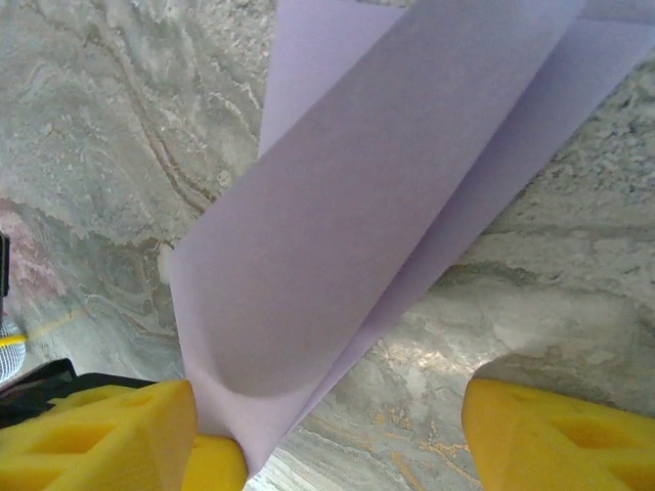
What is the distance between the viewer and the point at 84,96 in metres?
0.164

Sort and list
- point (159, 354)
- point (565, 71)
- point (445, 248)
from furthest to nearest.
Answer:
1. point (159, 354)
2. point (445, 248)
3. point (565, 71)

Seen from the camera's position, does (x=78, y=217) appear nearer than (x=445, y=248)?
No

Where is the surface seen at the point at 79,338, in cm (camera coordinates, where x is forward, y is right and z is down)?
(24.6, -15.5, 5.7)

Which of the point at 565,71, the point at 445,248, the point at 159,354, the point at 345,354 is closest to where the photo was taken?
the point at 565,71

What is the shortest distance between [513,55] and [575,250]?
36 mm

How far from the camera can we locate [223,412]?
0.120 metres

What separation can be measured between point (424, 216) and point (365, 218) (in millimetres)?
11

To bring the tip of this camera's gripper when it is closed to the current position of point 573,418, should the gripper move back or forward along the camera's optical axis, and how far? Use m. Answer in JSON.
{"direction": "back", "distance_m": 0.023}

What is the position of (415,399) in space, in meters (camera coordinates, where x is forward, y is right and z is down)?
(0.103, 0.022, 0.040)

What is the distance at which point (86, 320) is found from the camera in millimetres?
230

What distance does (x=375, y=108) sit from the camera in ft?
0.227

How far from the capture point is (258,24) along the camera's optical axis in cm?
10.1

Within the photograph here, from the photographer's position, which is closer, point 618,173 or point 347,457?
point 618,173

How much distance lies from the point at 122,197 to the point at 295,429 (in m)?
0.116

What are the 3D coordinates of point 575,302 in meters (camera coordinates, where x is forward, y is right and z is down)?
(0.075, 0.046, 0.011)

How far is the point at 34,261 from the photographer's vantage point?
0.851 feet

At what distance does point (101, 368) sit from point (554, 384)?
0.798ft

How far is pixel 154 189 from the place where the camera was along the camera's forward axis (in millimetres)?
151

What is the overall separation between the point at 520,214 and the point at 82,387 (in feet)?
0.483

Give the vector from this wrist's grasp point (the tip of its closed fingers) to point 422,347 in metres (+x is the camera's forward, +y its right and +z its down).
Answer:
(0.004, 0.022, -0.011)

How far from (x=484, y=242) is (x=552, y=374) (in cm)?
3.0

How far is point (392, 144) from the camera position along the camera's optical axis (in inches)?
2.73

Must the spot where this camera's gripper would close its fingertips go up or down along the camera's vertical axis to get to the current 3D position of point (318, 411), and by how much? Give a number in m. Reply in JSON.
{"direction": "down", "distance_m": 0.018}

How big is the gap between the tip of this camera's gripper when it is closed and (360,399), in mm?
25

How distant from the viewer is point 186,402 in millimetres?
87
